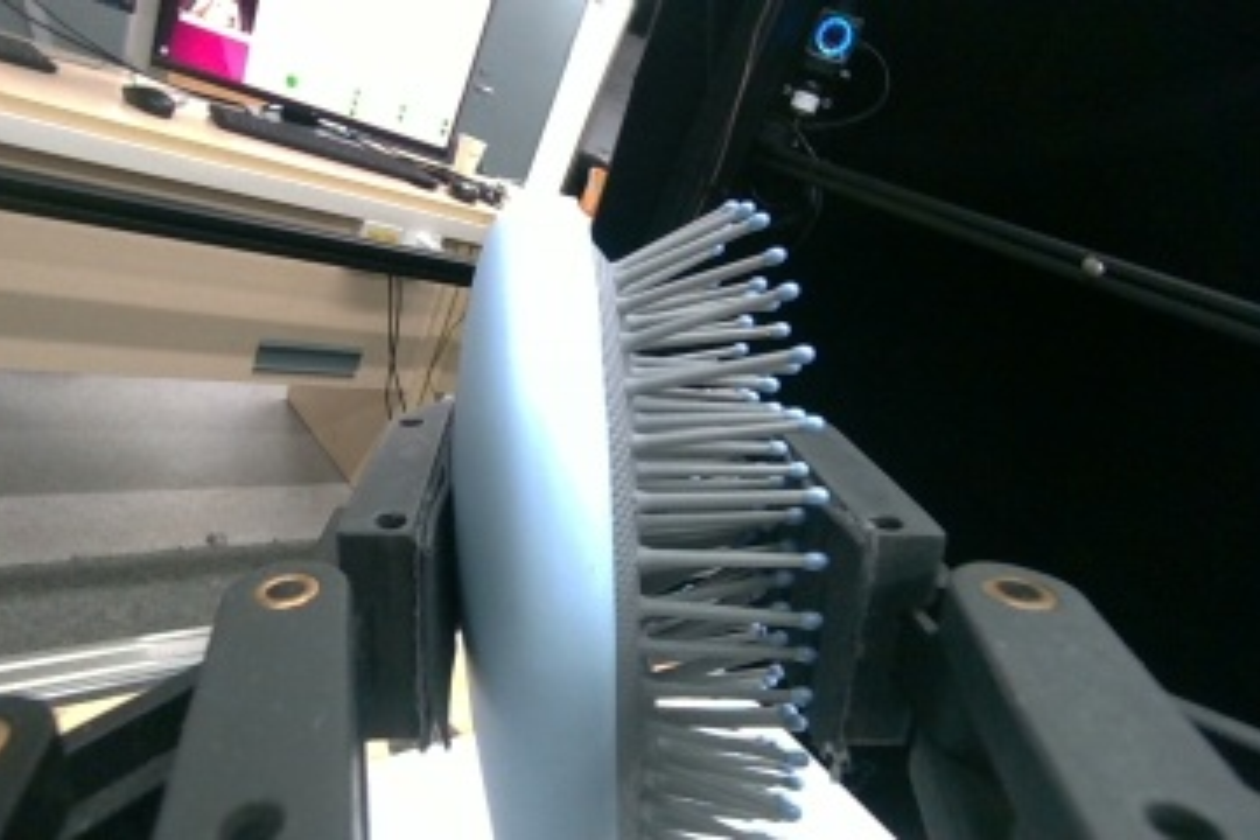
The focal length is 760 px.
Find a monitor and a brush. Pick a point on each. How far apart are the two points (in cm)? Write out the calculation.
Monitor: at (369, 61), depth ≈ 155.3 cm
Brush: at (582, 659), depth ≈ 7.6 cm
Difference across the image ≈ 82.9 cm
Depth difference = 155.3 - 7.6 = 147.7 cm
Total distance = √(difference across the image² + depth difference²) = √(82.9² + 147.7²) = 169.4 cm
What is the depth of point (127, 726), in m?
0.066
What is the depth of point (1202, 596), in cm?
93.3
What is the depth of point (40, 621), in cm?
116.9
